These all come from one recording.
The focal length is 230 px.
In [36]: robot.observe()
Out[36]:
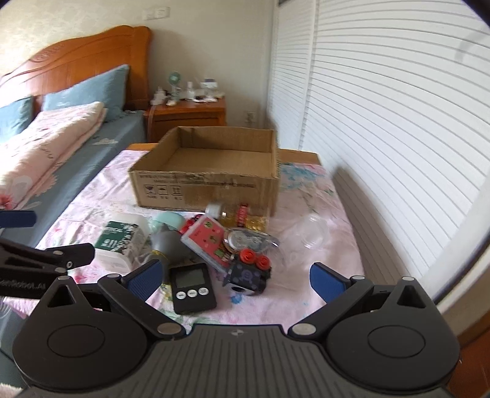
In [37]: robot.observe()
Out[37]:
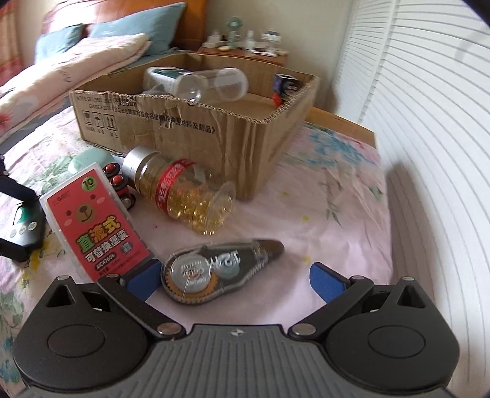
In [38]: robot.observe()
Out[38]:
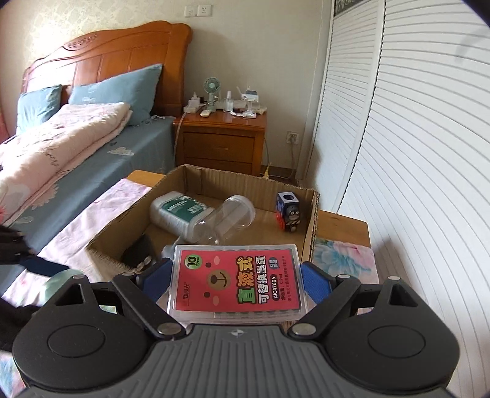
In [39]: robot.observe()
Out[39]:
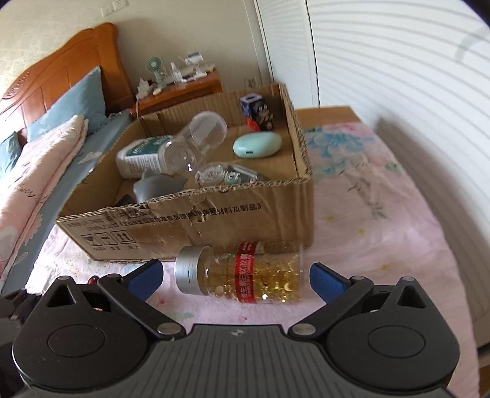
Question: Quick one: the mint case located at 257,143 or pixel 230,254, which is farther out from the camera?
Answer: the mint case located at 257,143

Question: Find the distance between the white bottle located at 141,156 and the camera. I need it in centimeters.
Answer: 26.5 cm

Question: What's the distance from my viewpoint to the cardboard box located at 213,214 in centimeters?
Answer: 16.0 cm

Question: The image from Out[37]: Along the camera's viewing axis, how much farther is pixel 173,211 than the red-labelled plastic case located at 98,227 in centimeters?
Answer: 2.5 cm

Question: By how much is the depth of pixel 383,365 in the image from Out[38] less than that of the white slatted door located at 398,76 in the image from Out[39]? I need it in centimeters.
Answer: 24.1 cm

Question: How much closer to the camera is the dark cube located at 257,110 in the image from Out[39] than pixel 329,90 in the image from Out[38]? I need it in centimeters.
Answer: 77.7 cm

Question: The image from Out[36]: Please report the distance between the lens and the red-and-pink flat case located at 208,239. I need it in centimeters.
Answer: 29.8 cm

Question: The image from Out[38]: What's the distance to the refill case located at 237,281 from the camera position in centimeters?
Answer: 12.9 cm

